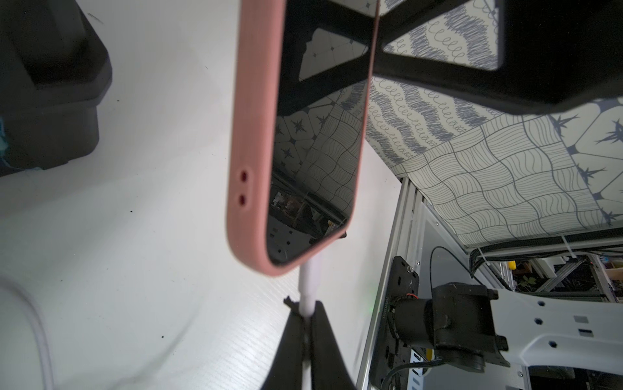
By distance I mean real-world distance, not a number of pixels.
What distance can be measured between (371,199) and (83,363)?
40.7 centimetres

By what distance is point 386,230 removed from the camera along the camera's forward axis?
428mm

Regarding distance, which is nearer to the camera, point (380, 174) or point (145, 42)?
point (145, 42)

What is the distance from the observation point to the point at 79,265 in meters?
0.169

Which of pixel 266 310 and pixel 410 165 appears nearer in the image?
pixel 266 310

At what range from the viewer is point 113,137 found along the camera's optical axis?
0.211 meters

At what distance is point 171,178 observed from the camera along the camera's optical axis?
228 mm

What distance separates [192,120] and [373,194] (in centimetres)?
33.5

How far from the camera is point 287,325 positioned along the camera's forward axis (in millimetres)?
79

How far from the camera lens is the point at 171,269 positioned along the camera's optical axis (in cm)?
20.2

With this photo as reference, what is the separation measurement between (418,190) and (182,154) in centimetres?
51.7

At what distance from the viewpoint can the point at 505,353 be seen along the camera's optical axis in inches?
8.55

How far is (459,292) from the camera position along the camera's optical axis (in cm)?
26.1

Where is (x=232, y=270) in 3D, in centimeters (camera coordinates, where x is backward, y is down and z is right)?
(-23.3, 7.9, -8.2)

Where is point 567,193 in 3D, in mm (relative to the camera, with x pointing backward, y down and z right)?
(-402, 6, 479)

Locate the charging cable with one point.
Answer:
(310, 280)

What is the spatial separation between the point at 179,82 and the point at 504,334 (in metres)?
0.444

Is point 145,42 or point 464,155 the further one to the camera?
point 464,155
